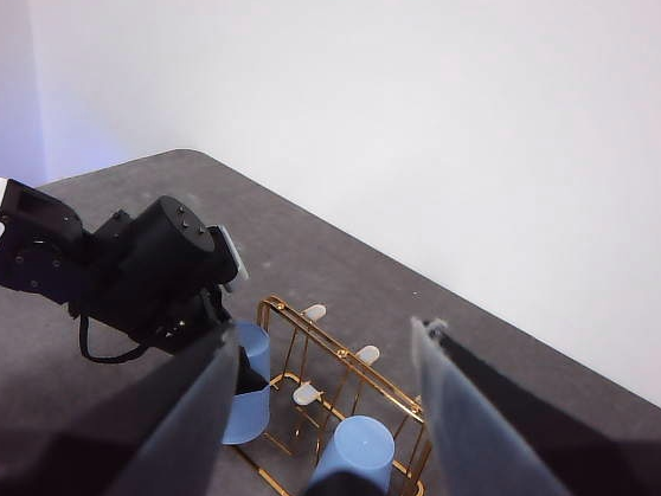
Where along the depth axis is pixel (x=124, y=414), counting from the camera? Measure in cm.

8.5 cm

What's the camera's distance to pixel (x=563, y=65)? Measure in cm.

71.4 cm

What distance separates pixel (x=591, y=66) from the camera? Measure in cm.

69.5 cm

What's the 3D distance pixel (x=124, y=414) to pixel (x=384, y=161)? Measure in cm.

87.3 cm

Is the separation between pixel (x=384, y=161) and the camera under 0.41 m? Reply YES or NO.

NO

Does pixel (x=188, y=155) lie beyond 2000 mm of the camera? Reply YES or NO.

NO

